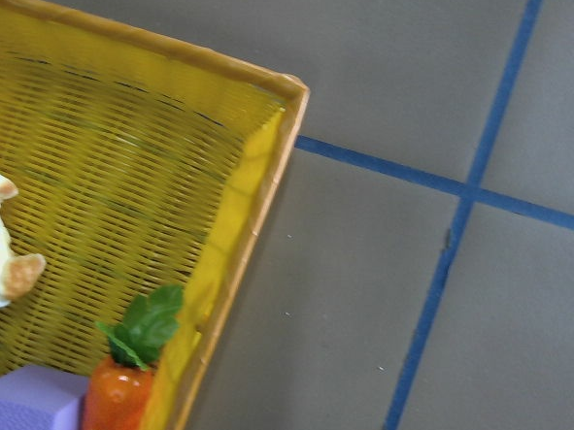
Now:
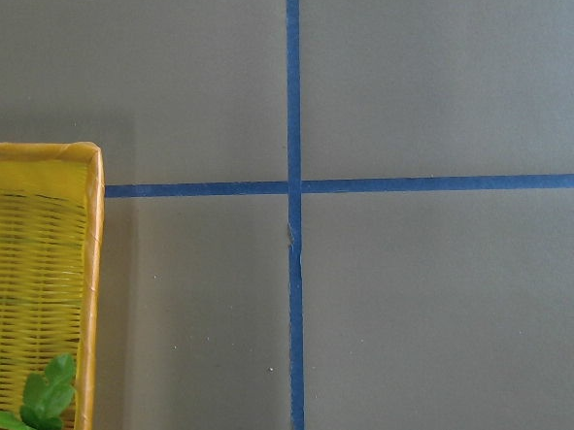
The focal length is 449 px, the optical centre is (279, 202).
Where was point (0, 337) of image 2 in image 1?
[108, 245]
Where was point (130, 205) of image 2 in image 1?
hidden
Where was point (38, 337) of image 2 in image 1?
[149, 258]
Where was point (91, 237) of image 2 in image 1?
[269, 179]
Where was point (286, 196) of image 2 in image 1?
[456, 198]
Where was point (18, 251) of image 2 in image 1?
[158, 165]
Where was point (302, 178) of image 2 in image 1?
[481, 185]
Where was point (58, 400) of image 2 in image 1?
[160, 330]
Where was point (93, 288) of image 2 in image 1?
[255, 233]
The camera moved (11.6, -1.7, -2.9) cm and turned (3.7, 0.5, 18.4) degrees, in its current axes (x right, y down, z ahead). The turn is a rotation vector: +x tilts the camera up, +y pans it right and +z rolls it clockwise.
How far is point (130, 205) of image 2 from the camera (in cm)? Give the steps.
In image 1: hidden, so can't triangulate
Depth ~ 36.4 cm
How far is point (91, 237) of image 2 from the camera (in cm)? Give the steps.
In image 1: (269, 179)
Lens distortion: small
With the camera's turn undone = (269, 179) rotated by (-3.7, -0.5, -18.4) degrees = (263, 212)
Disparity in x = 263 - 91 = 172 px
Pixels from centre = 263 - 279 = -16 px
Depth = (focal length * move right - pixels from centre * move ahead) / disparity = (449 * 11.6 - (-16) * (-2.9)) / 172 = (5208.4 - 46.4) / 172 = 5162 / 172 = 30.0 cm
